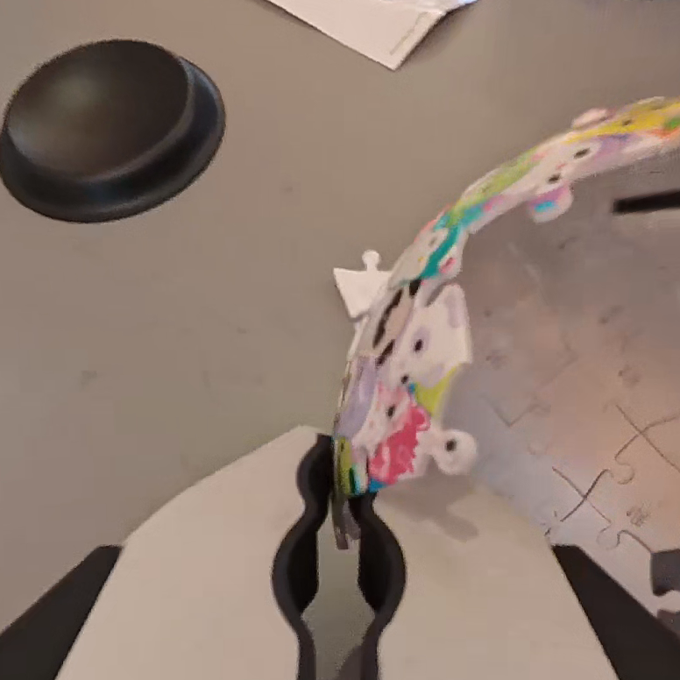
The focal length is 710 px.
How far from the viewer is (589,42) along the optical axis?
307 mm

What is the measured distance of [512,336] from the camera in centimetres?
14.9

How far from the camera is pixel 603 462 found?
161mm

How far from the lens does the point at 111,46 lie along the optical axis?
1.022 ft

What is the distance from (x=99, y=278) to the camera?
262mm

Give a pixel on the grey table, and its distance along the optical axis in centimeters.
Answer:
(143,372), 23.8 centimeters

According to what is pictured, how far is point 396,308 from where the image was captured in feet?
0.357

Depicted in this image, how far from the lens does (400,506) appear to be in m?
0.100

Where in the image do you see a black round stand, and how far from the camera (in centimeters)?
(107, 127), 28.6 centimeters

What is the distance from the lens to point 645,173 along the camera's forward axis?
0.374ft

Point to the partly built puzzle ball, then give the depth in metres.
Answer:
(644,400), 0.154 metres

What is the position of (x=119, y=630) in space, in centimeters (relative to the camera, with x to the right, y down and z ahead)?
(-2.6, 3.4, 7.6)

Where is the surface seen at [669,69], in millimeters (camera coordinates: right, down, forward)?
(125, -96, 294)
